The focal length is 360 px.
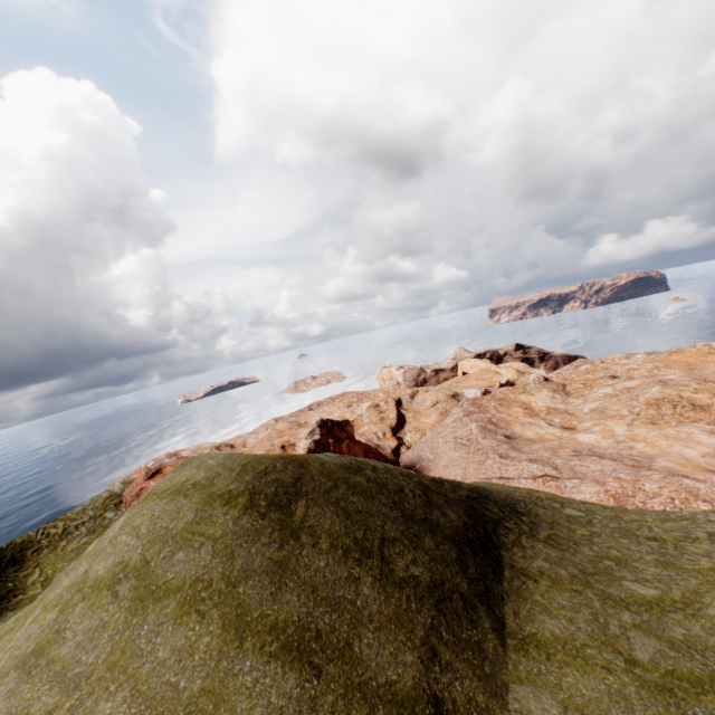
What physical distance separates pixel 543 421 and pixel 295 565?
36.8m

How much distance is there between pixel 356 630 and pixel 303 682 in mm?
1682

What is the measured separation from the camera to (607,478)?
78.2 ft

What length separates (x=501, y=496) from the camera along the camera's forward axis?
20516 mm

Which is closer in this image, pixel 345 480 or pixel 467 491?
pixel 345 480

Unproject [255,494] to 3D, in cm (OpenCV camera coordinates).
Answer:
(-352, 471, 1231)

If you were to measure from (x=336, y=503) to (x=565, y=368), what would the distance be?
68.9m

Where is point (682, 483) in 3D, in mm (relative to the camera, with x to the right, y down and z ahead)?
(19163, 7421, 21109)

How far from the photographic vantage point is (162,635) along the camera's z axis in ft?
28.7

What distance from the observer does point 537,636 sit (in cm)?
976

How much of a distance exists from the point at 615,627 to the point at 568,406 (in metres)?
37.3

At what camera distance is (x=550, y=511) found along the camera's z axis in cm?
2002

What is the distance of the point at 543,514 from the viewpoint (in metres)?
19.0

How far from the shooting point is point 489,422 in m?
39.7

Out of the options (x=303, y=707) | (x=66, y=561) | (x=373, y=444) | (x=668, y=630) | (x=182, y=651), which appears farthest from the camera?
(x=373, y=444)

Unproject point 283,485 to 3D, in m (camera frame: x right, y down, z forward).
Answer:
(-2.69, 4.63, 12.94)

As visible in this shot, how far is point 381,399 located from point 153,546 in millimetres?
53066

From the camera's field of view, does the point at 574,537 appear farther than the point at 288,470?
Yes

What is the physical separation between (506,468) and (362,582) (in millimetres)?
23241

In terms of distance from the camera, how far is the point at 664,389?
3525 centimetres

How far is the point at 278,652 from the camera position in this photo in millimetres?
8125

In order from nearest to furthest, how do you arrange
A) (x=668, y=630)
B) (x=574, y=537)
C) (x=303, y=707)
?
(x=303, y=707), (x=668, y=630), (x=574, y=537)
